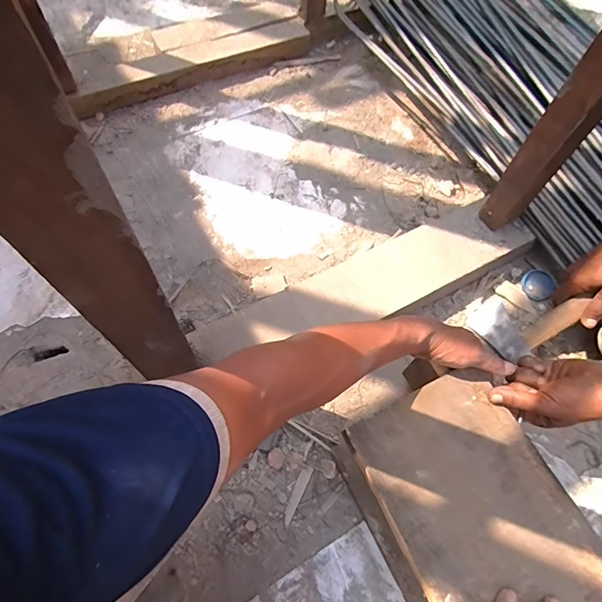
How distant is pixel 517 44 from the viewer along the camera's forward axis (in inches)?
32.66

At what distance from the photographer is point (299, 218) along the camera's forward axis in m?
0.751

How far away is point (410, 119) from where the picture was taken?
34.68 inches

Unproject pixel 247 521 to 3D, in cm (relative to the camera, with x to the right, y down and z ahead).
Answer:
(-7.2, 29.8, 52.4)

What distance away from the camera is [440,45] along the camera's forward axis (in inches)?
32.86

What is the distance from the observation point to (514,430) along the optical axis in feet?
1.492

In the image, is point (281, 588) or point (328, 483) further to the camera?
point (328, 483)

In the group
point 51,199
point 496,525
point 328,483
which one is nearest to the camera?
point 51,199

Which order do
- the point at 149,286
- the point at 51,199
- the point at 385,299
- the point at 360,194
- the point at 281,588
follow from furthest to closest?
the point at 360,194 → the point at 385,299 → the point at 281,588 → the point at 149,286 → the point at 51,199

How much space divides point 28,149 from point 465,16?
3.324 feet

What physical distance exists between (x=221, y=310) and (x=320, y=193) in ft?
1.032

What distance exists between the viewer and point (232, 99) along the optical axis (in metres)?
0.888

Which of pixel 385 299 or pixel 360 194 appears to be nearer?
pixel 385 299

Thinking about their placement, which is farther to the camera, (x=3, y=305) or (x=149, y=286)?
(x=3, y=305)

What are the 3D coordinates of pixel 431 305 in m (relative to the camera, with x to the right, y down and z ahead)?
(0.225, 0.007, 0.670)

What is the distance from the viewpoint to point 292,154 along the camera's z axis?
81.6 centimetres

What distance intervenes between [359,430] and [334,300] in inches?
8.84

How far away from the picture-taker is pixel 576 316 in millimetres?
586

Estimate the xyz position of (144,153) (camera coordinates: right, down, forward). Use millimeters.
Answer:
(-325, -305, 804)

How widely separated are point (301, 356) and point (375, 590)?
1.240 ft

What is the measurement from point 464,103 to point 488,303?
1.339 ft

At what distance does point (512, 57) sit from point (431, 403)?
79.2 cm

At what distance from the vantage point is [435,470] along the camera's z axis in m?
0.428
